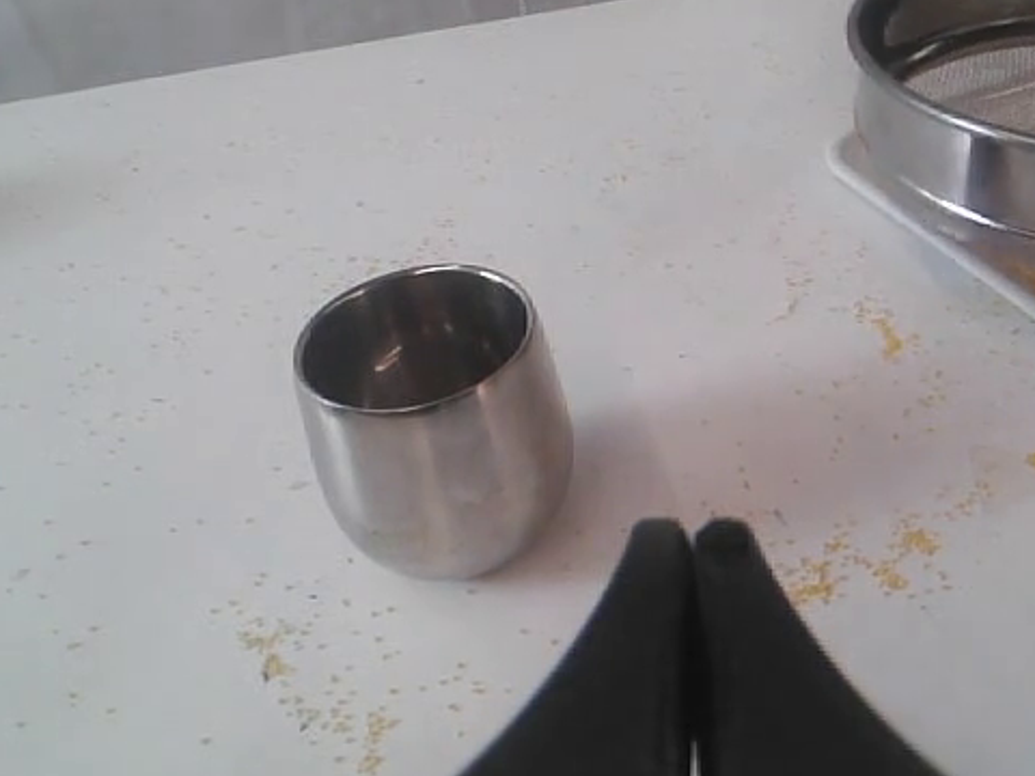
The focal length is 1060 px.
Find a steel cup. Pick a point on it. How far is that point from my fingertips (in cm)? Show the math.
Where the fingertips would meet: at (690, 598), depth ≈ 12.0 cm
Steel cup: at (436, 423), depth ≈ 26.5 cm
Ahead = object depth - fingertip depth = 26.5 - 12.0 = 14.5 cm
Right of the fingertips ≈ -6.1 cm
Down from the fingertips ≈ -0.5 cm
Straight-line distance = √(ahead² + right² + down²) = √(14.5² + (-6.1)² + (-0.5)²) = 15.7 cm
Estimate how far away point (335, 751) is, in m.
0.27
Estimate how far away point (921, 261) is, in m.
0.43
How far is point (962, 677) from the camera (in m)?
0.28
